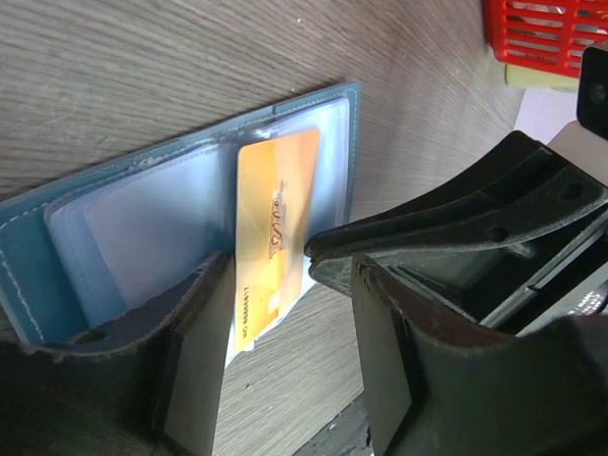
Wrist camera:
Left of the end effector or right of it, where's the blue cover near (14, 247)?
Answer: left
How far do I shift left or right to line up with the blue wallet in metres?
Answer: left by 0.06
what is distance of the orange-tan credit card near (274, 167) to the camera
(Unit: metres) Digits only.
Answer: 0.15
For this image, determine the depth of the blue wallet. (Unit: metres) Digits only.
Answer: 0.10
Is the arm lined up on the orange-tan credit card, give or take 0.05 metres? Yes or no?
Answer: Yes
